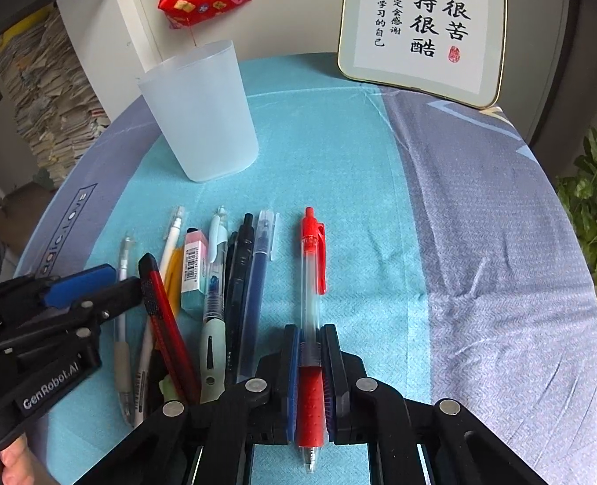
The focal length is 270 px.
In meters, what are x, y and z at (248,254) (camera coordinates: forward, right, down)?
(0.150, -0.028, 0.007)

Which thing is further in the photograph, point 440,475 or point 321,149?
point 321,149

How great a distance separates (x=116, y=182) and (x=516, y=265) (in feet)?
1.172

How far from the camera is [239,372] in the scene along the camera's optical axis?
115 millimetres

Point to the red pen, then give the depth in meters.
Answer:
[311, 296], 0.131 meters

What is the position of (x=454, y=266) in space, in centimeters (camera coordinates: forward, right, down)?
(13.5, 8.8, 1.2)

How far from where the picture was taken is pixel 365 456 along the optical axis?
89 millimetres

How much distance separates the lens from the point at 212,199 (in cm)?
19.2

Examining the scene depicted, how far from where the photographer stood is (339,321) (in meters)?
0.127

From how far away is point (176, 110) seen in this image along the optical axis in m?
0.150

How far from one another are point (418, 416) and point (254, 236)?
5.00 inches

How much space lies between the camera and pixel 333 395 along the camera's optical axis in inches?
2.85

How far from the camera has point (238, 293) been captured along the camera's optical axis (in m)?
0.137

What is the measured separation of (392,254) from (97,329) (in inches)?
6.32

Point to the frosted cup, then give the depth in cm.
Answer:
(199,114), 15.7 cm

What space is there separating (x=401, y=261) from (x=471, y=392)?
0.264 feet

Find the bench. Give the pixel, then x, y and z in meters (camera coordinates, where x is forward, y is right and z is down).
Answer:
(487, 226), at (0.147, 0.124, -0.013)

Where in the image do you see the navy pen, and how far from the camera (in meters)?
(256, 283), 0.141 meters

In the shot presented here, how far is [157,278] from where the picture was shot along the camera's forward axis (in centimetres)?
13.8

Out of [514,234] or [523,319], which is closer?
[523,319]

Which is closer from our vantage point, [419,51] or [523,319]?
[523,319]
